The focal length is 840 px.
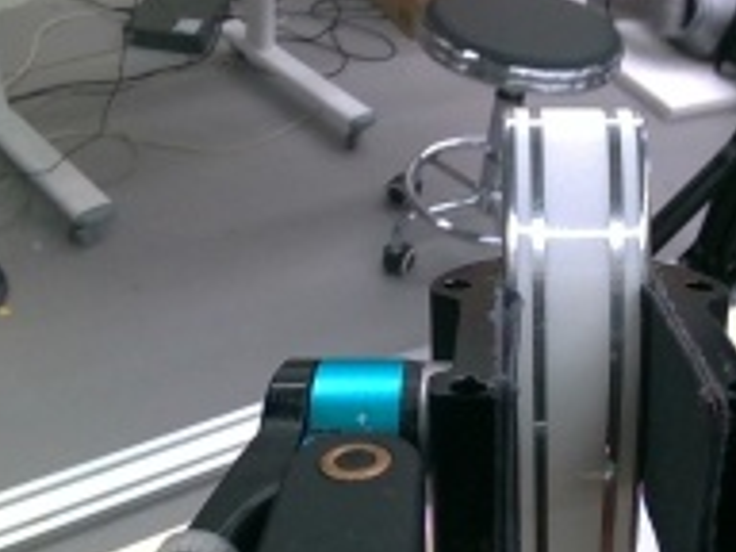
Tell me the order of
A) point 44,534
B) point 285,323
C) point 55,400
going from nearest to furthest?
point 44,534 → point 55,400 → point 285,323

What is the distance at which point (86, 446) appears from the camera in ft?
3.86

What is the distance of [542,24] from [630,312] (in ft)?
4.01

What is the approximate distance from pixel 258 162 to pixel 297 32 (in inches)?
23.59

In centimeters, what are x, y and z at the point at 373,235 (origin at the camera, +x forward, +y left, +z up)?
(155.7, -1.6, 7.4)

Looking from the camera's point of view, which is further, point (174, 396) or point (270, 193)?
point (270, 193)

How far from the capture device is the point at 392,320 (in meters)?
1.39

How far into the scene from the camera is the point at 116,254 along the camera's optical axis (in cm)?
147.2

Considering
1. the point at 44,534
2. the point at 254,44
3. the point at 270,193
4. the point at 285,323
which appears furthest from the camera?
the point at 254,44

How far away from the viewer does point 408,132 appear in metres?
1.84

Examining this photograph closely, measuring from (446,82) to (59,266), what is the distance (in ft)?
3.31

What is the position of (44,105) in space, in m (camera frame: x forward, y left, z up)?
(1.808, 0.647, 0.346)

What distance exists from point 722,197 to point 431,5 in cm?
58.6

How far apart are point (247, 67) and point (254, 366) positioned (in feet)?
3.08

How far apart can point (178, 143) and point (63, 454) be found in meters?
0.76

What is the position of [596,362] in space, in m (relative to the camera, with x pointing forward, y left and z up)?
(0.088, -0.025, -0.009)

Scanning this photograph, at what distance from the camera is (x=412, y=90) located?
78.16 inches

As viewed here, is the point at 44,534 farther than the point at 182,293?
No

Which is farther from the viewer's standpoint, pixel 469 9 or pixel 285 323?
pixel 285 323

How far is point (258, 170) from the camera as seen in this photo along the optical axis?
168.8 centimetres

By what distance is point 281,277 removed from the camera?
4.767 ft

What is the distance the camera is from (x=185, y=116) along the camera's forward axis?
1.82 m

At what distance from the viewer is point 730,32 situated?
207.6 cm
